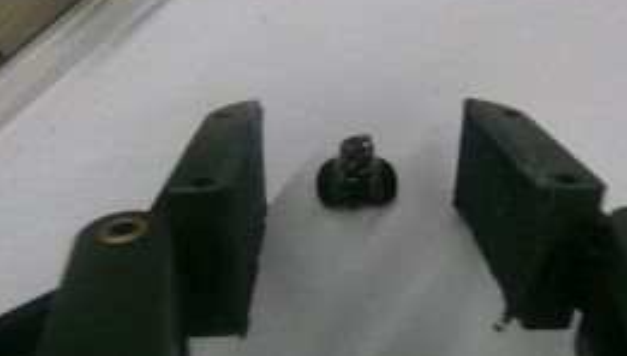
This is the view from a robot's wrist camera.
Pixel (x=323, y=273) has a depth from the camera of 103 mm.
The depth of pixel (x=291, y=345) is 98 mm.
Out of pixel (x=313, y=289) and pixel (x=210, y=39), the one further from the camera is pixel (x=210, y=39).
The range from the camera to pixel (x=613, y=114) is 112 mm.
The distance of pixel (x=241, y=42) from pixel (x=6, y=37) is about 57 mm.
Along the camera's viewing axis, pixel (x=6, y=37) is 128 mm out.
